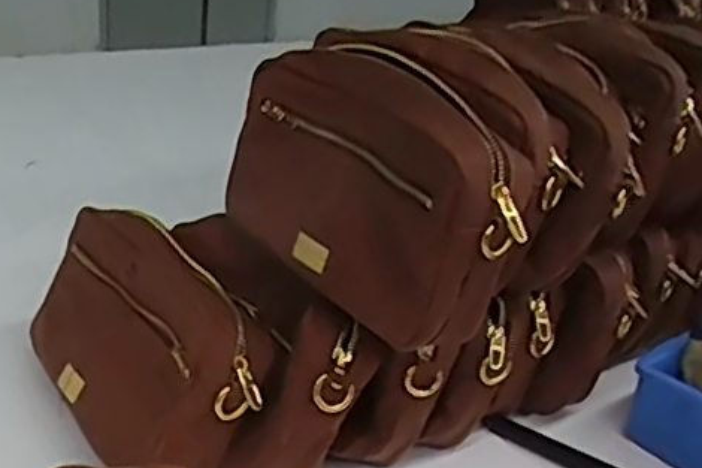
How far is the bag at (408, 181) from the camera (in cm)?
48.8
